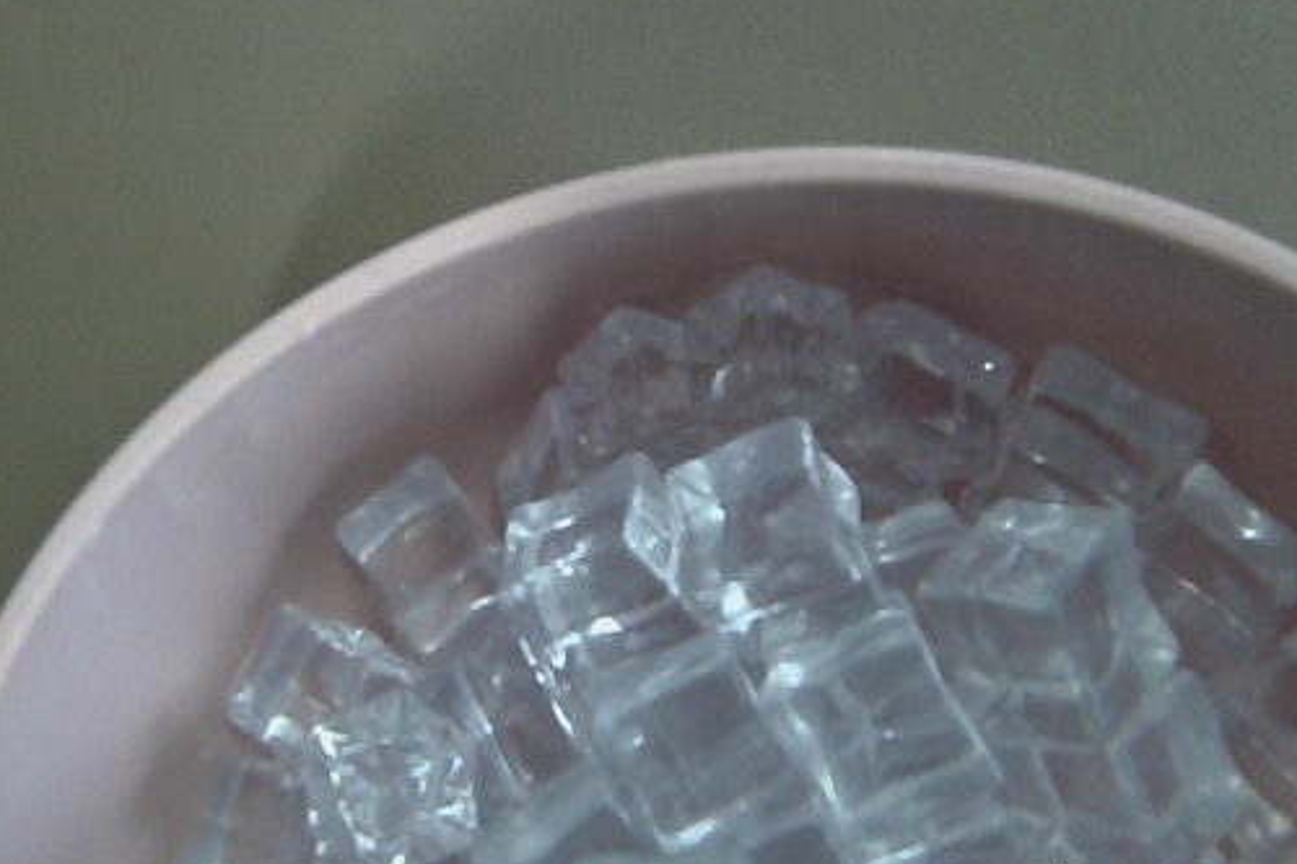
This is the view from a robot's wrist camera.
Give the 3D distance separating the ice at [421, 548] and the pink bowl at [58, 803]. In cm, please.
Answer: 6.1 centimetres.
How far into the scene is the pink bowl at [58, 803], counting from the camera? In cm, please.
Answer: 15.2 centimetres.
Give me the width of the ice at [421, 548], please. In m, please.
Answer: 0.019 metres.
